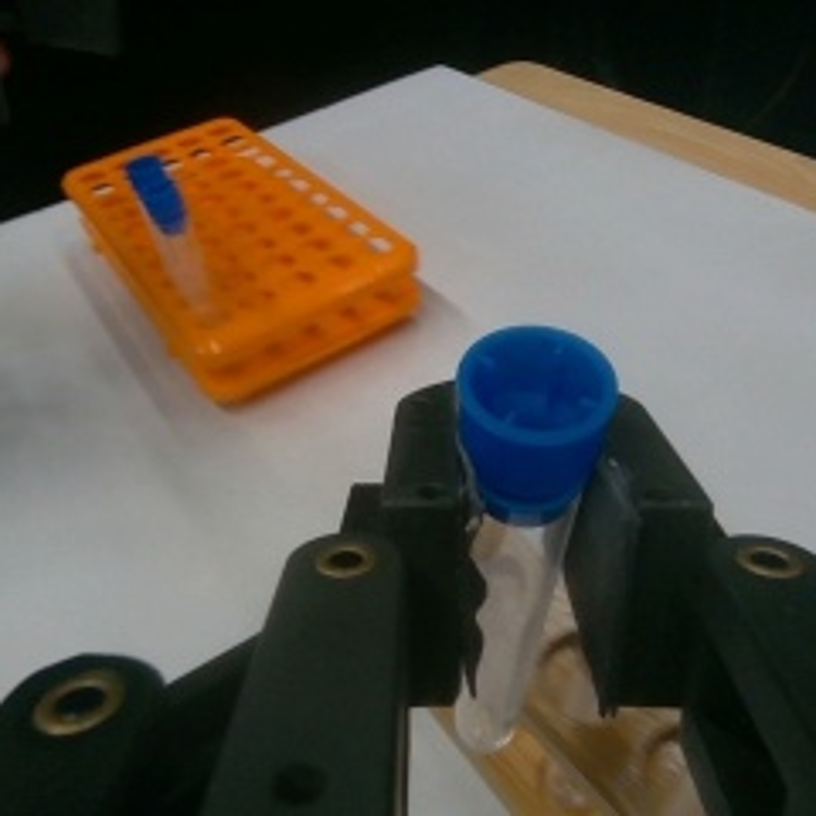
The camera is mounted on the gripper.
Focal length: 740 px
Is the blue cap seen at <535, 375> to the left or right of the blue-capped test tube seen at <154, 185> in the image?
=> right
in this photo, which way does the orange rack seen at <307, 263> have to slide to end up at the blue cap seen at <535, 375>: right or left?
=> right
To reach the orange rack seen at <307, 263>, which is stationary, would the blue cap seen at <535, 375> move closer to the camera or farther from the camera?
=> farther
Would the blue cap seen at <535, 375> turn out narrow enough for fingers spreading to 0.03 m?
=> yes
quick one: in the image, would the blue-capped test tube go down or up to get to the blue cap seen at <535, 375>?
=> down
